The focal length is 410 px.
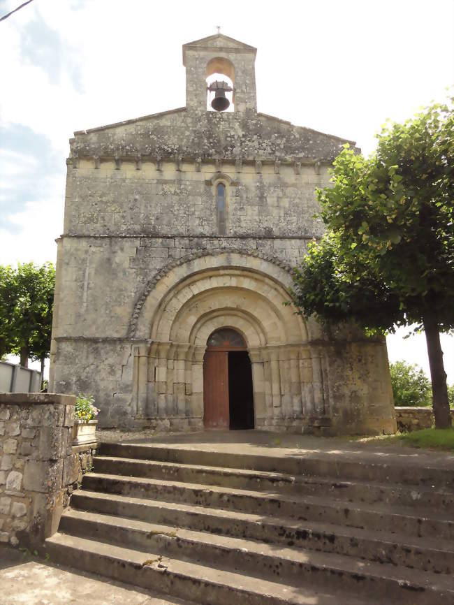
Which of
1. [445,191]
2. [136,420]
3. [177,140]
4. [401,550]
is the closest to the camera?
[401,550]

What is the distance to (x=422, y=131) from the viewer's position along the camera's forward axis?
21.6ft

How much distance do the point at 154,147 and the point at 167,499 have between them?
28.9 feet

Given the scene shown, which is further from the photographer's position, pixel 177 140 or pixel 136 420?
pixel 177 140

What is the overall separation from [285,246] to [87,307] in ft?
16.5

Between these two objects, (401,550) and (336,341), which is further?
(336,341)

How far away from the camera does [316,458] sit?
16.4ft

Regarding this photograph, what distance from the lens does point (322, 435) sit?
896cm

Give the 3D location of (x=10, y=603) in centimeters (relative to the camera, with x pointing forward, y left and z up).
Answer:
(347, 184, -256)

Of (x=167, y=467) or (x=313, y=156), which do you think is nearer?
(x=167, y=467)

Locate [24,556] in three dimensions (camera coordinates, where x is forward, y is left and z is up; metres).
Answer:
(4.52, 2.24, -2.82)

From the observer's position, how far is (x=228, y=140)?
11062mm

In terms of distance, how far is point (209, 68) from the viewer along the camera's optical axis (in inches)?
477

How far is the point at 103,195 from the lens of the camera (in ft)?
34.0

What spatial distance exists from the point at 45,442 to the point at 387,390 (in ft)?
24.5

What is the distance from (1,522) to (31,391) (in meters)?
2.83

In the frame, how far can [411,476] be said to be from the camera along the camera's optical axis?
448 cm

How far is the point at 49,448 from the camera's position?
488cm

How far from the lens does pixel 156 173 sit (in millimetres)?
10594

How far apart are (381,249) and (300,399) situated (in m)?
4.39

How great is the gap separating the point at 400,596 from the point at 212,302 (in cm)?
766

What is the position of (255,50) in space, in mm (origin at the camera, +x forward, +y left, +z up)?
(11914, -847, 7361)

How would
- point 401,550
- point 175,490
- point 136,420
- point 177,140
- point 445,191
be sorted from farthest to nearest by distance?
point 177,140, point 136,420, point 445,191, point 175,490, point 401,550
